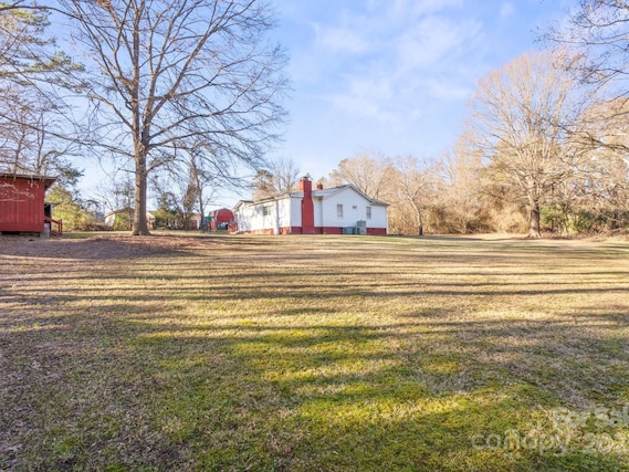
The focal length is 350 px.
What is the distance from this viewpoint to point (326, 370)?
2.73 meters

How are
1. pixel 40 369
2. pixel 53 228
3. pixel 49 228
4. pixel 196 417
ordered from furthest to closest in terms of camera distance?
1. pixel 53 228
2. pixel 49 228
3. pixel 40 369
4. pixel 196 417

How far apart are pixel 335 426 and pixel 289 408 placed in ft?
1.12

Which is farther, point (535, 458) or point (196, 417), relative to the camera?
point (196, 417)

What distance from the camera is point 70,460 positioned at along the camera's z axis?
175 cm

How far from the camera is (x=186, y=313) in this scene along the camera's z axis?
4.30m

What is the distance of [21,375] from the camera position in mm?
2642

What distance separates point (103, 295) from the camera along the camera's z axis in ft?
16.7

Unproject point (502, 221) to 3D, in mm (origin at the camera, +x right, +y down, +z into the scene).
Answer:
(17204, -1314, 32019)

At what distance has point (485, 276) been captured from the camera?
703 centimetres

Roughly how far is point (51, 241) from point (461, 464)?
1439 centimetres

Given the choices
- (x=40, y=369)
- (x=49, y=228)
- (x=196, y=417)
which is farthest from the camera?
(x=49, y=228)

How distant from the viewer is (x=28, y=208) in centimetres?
1494

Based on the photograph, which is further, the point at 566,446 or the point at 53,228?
the point at 53,228

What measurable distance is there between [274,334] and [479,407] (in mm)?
1996

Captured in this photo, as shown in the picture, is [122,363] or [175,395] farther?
[122,363]

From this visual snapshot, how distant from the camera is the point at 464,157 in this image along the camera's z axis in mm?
30876

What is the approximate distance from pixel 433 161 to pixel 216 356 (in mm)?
36115

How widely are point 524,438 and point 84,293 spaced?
5667 mm

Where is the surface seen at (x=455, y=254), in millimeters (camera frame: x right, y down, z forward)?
(4715, 627, 11647)

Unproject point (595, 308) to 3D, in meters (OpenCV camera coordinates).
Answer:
(3.69, 0.96, 4.60)

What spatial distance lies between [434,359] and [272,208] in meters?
25.1

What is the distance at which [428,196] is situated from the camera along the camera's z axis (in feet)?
115
